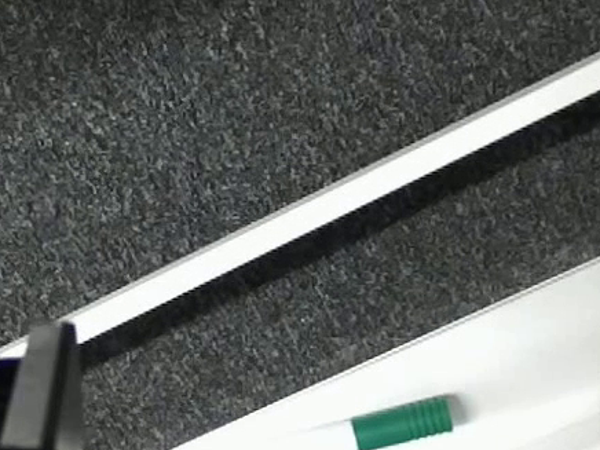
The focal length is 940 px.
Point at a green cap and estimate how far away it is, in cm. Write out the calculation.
Pixel: (416, 420)
Opposite edges: (353, 435), (451, 411)
Span in pixels = √((451 - 353)² + (435 - 411)²) = 101 px
Actual span ≈ 4.5 cm
Distance = focal length · actual span / span in pixels = 940 · 4.5 / 101 = 41.9 cm
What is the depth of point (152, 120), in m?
1.112
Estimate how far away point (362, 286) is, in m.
1.173
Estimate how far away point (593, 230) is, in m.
1.144
